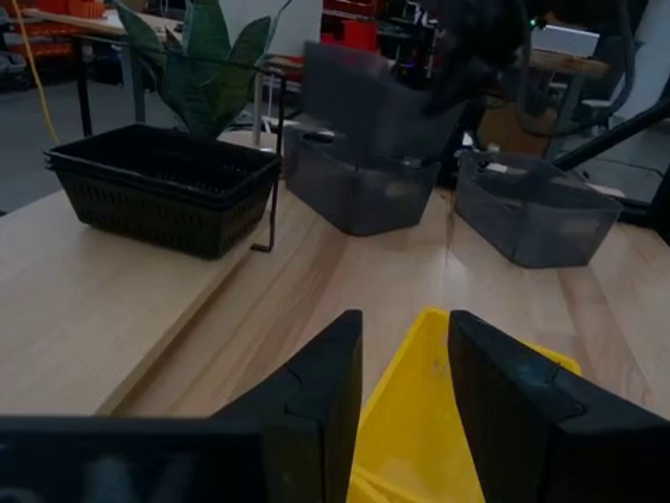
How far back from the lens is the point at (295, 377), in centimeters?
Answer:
Approximately 7.1 cm
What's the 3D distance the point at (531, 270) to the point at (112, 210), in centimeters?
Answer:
Approximately 46.1 cm
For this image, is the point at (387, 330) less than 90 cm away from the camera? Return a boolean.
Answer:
True
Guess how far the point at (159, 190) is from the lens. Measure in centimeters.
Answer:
Approximately 36.5 cm
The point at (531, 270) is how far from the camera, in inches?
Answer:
Approximately 21.5 in
